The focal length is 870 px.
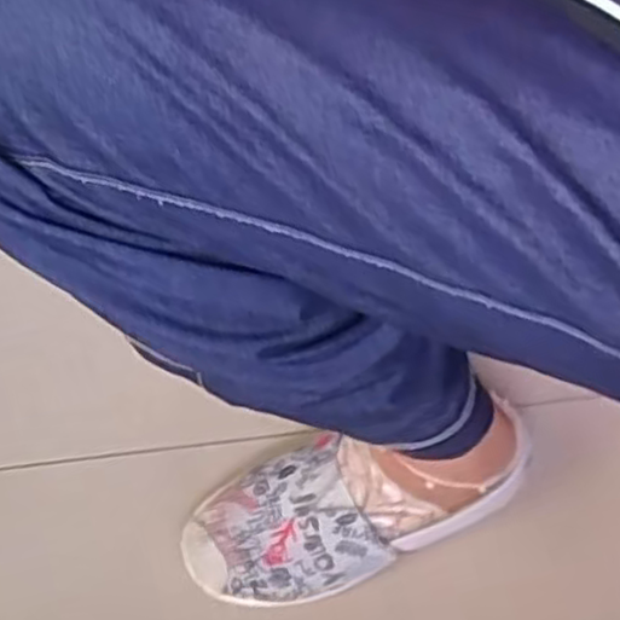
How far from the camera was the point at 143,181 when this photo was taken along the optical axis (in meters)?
0.230

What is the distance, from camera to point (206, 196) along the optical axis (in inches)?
9.15

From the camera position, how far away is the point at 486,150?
0.227m

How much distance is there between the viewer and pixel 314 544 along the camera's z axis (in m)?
0.524

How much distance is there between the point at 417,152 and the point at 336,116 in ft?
0.074

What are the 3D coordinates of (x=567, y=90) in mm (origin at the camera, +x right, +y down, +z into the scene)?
(66, -57, 230)

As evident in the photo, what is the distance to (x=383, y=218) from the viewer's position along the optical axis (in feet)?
0.768

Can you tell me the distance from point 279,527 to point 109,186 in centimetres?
34.0

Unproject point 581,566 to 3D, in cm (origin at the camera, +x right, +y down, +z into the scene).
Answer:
(18.7, 17.7, 61.2)

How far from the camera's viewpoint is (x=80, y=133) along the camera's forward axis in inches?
8.76

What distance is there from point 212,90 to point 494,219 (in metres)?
0.081

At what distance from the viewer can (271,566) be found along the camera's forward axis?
1.724 ft

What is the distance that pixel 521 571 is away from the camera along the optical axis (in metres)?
0.613

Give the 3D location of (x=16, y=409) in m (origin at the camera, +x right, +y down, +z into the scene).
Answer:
(-0.206, 0.069, 0.592)

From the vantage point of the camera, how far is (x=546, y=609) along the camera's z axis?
61.0 cm
